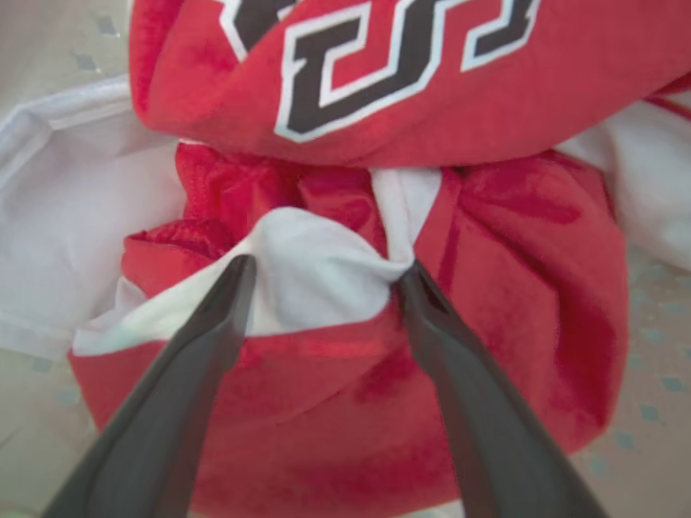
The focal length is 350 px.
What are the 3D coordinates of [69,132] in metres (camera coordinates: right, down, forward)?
(-0.098, -0.045, 0.116)

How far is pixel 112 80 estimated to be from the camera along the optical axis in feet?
0.390

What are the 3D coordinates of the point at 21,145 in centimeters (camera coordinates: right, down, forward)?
(-10.6, -3.8, 10.4)

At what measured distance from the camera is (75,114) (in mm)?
115

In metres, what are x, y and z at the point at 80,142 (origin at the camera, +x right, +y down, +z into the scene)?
(-0.096, -0.043, 0.119)

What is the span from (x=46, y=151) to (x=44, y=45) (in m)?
0.033

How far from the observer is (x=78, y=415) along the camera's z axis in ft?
0.350

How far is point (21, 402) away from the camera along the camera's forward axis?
0.095 metres

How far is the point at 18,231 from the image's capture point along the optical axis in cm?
10.5

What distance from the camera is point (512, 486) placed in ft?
0.179

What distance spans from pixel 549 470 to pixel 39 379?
14.3 centimetres

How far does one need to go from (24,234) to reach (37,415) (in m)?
0.060

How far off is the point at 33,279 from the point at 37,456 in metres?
0.058

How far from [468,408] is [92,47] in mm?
156

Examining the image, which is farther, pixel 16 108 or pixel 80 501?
pixel 16 108

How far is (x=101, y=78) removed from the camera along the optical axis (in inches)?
4.57

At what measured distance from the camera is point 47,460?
93 millimetres

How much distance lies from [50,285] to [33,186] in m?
0.035

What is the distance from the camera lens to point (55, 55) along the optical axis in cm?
10.3
